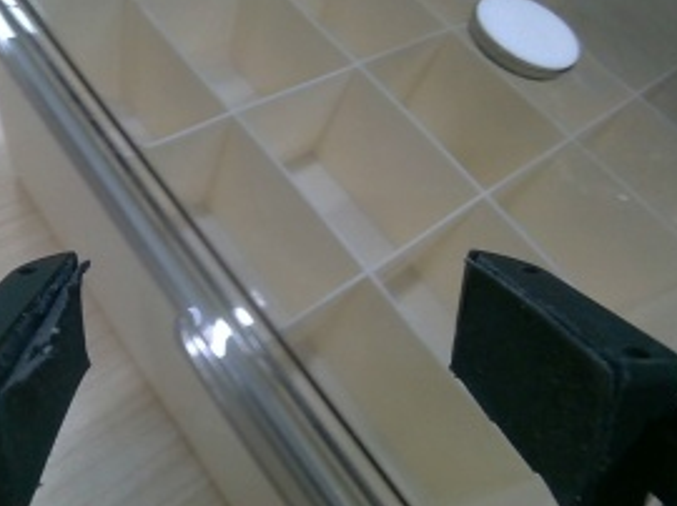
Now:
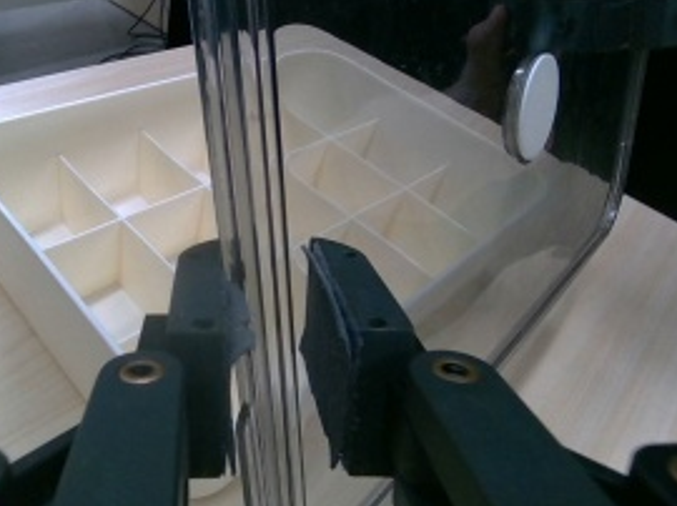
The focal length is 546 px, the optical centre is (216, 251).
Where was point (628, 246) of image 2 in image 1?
out of view
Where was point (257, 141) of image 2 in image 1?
moved
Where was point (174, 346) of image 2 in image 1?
on the gripper
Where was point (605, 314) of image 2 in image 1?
out of view
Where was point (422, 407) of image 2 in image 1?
on the gripper
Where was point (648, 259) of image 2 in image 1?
out of view
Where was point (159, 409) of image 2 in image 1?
on the gripper
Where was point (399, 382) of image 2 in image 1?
on the gripper
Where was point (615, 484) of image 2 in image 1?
on the gripper
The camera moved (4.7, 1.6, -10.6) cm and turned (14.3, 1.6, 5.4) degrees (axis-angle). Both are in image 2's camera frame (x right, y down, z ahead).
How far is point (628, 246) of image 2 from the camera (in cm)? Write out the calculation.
Match in image 1: out of view, so can't triangulate
Estimated depth ≈ 43.7 cm
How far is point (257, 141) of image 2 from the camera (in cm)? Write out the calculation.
Match in image 1: it moved, so can't triangulate
Estimated depth ≈ 8.3 cm
